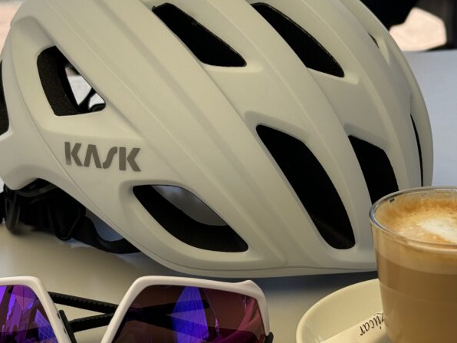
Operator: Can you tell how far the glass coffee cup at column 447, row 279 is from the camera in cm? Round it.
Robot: 62 centimeters
